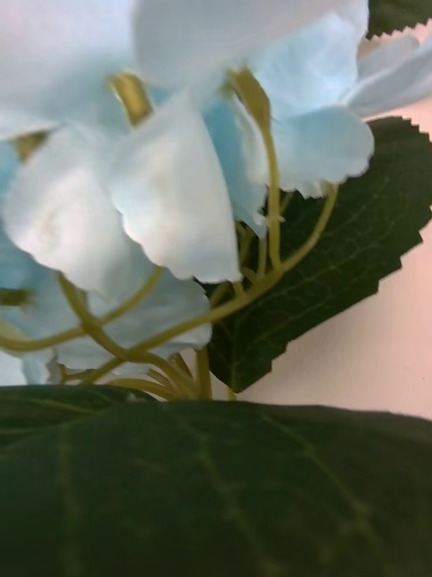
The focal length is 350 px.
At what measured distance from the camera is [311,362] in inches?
4.82

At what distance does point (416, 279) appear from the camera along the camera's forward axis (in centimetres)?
12.5

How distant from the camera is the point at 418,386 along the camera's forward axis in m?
0.121

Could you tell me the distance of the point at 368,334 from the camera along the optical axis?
0.124m

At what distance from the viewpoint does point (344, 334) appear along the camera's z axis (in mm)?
124

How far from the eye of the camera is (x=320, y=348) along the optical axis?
4.84 inches

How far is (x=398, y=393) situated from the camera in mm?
121
